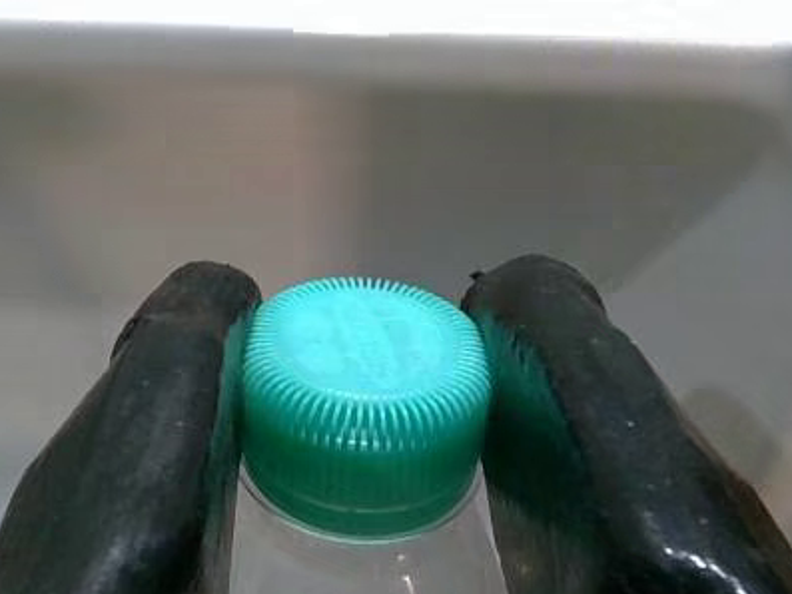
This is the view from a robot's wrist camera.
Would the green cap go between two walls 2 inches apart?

yes

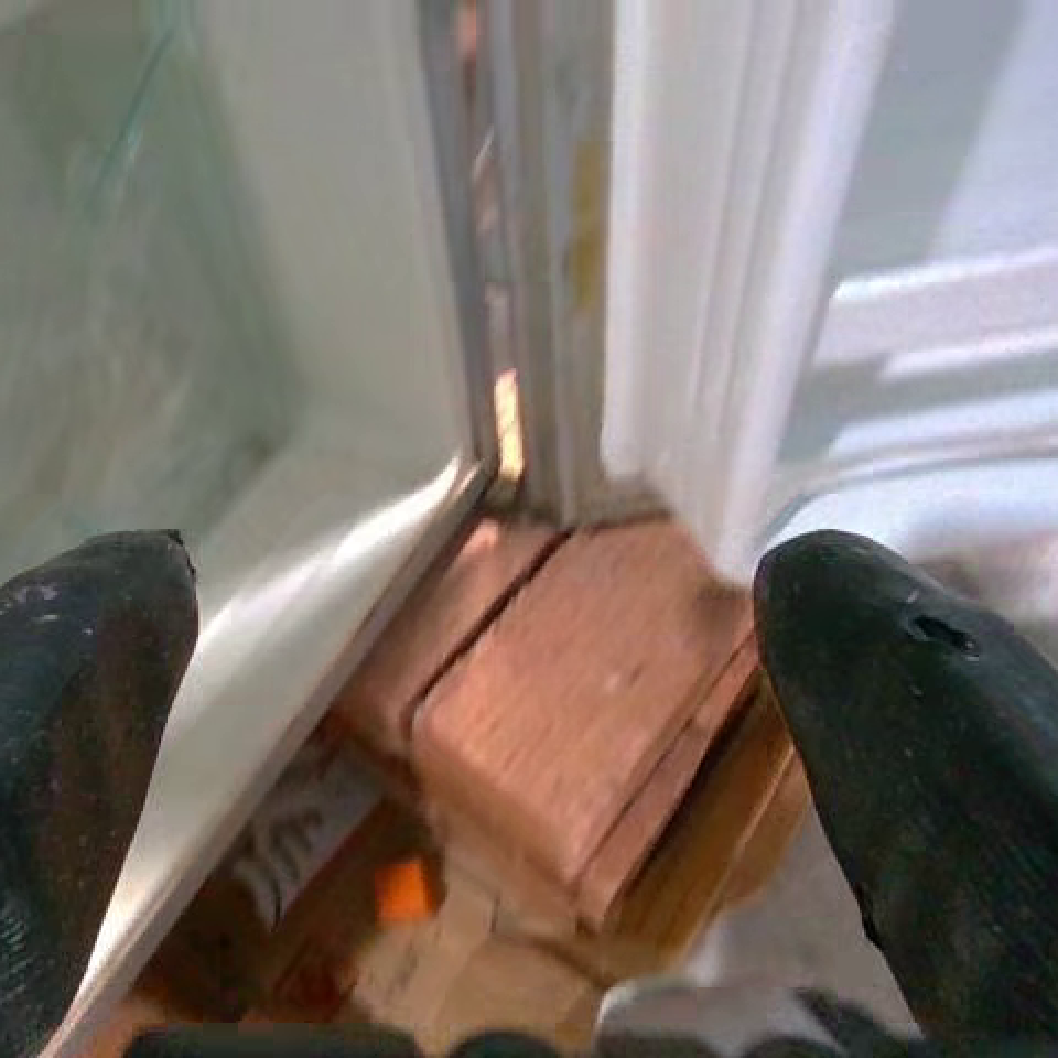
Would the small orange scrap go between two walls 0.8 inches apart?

no

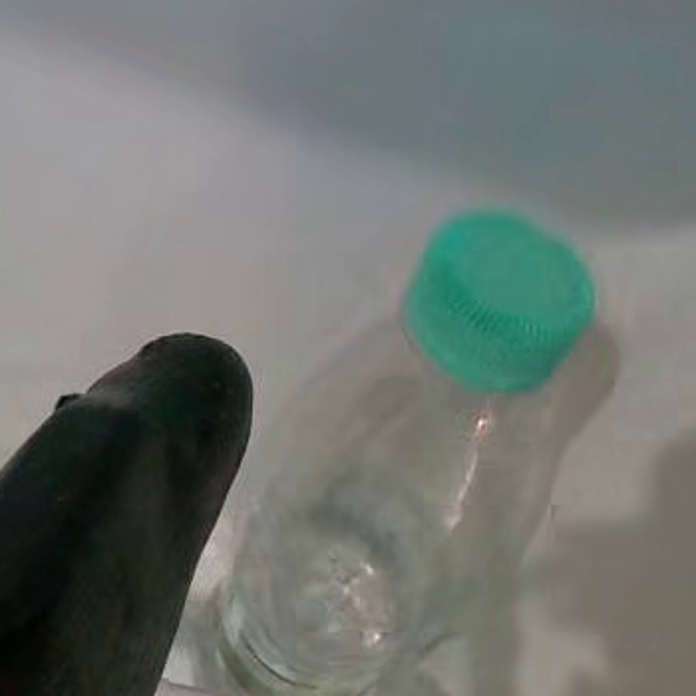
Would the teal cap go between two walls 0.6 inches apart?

no

